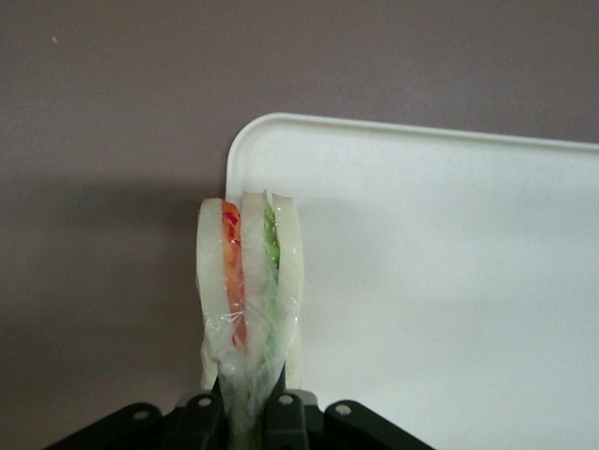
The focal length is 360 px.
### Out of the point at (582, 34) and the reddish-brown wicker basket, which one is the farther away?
I don't see the reddish-brown wicker basket anywhere in the frame.

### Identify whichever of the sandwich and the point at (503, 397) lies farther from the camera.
the point at (503, 397)

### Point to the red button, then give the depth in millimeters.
I don't see a red button.

